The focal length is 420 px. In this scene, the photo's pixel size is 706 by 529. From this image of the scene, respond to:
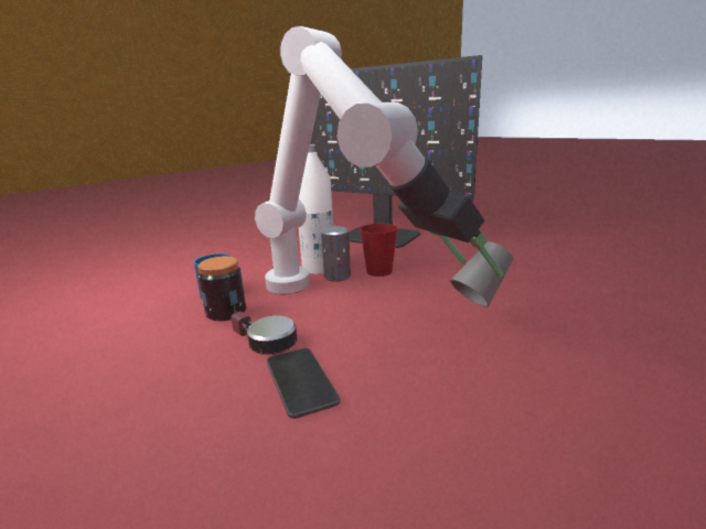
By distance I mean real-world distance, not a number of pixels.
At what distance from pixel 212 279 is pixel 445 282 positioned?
1.680 ft

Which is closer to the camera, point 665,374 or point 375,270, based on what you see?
point 665,374

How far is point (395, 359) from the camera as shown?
0.682m

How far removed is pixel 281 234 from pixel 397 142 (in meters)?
0.439

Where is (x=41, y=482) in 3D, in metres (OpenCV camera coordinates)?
(-0.357, 0.250, 0.480)

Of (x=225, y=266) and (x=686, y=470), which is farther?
(x=225, y=266)

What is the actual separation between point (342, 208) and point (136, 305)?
0.984m

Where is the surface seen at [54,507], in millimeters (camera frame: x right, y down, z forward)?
(-319, 260, 447)

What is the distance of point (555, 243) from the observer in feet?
3.961

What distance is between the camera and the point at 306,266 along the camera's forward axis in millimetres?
1065

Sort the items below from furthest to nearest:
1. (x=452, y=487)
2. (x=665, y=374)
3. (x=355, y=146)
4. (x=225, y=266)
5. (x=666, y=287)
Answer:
(x=666, y=287) → (x=225, y=266) → (x=665, y=374) → (x=355, y=146) → (x=452, y=487)

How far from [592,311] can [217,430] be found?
70.4 centimetres

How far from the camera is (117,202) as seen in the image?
6.901 ft

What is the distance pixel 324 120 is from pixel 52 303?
87.6 cm

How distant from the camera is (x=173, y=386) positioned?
0.640 m

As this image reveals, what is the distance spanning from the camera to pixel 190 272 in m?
1.105

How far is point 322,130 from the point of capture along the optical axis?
1317mm

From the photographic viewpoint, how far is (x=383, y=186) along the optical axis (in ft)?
4.167

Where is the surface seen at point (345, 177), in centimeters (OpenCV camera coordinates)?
(-2.3, -27.5, 132.9)

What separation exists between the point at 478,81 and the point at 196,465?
1.013 metres

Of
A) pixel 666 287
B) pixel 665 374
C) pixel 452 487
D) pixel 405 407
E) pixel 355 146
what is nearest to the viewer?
pixel 452 487

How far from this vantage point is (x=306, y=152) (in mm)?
846

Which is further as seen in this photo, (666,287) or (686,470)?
(666,287)
